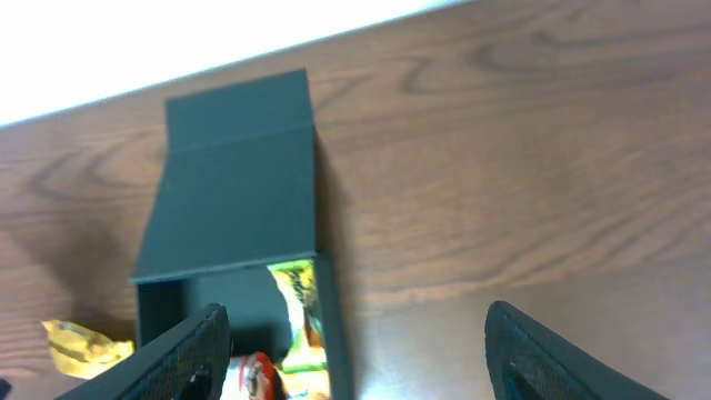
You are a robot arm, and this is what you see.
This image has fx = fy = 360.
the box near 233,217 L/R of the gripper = left
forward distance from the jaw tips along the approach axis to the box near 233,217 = 28 cm
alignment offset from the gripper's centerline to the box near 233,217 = 13 cm to the left and 11 cm down
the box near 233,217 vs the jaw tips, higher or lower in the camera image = higher
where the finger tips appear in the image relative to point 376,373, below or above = above
